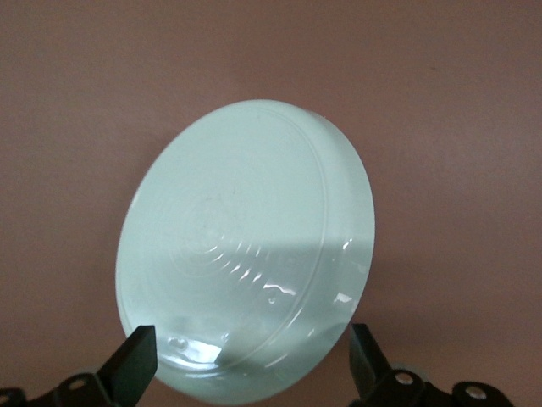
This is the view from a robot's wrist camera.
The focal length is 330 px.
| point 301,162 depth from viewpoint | 159 millimeters |
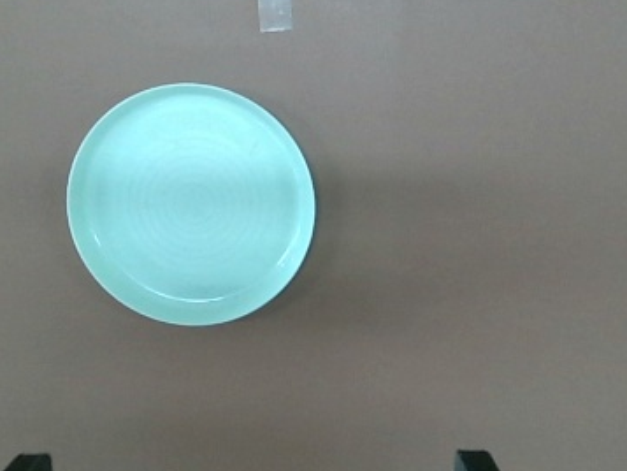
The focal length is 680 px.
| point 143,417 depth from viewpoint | 565 millimeters |
